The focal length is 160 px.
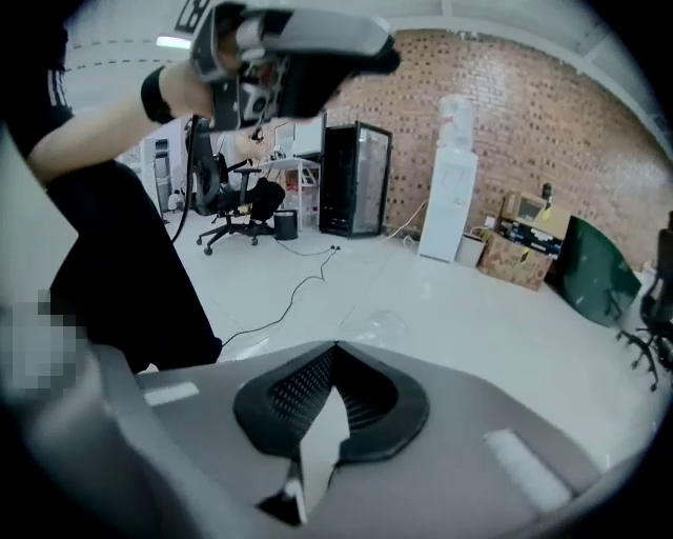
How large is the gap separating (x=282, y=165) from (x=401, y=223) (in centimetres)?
144.0

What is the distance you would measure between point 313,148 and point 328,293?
1.351 meters

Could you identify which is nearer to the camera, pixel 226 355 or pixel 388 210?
pixel 226 355

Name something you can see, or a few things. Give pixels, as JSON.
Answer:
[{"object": "film", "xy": [321, 442]}]

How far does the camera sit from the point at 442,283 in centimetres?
85.8

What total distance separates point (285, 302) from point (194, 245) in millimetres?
1321

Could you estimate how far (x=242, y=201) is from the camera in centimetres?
110.5

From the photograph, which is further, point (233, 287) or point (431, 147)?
point (431, 147)

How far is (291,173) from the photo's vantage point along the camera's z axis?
1.760m

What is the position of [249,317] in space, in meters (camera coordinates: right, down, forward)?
(-0.347, 0.215, 0.575)

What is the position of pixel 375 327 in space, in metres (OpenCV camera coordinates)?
(0.151, 0.243, 0.568)

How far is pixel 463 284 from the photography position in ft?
2.784

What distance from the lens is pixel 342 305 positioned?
26.51 inches

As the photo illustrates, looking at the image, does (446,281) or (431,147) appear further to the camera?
(431,147)

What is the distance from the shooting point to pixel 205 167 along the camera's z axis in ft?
2.816

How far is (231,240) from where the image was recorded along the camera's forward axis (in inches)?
53.24

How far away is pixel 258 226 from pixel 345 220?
855 mm

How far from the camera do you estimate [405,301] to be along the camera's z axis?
71.0 centimetres
